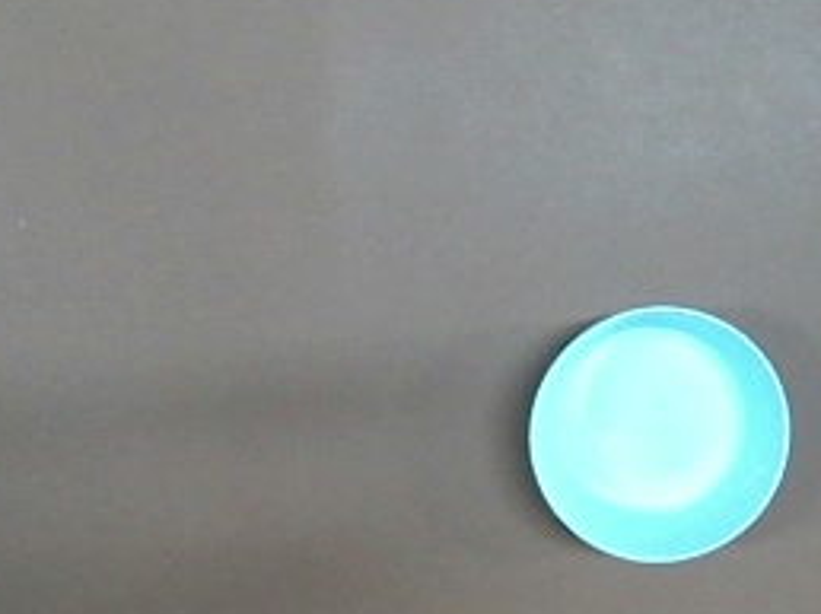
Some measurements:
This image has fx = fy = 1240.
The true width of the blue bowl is 12.2 cm.
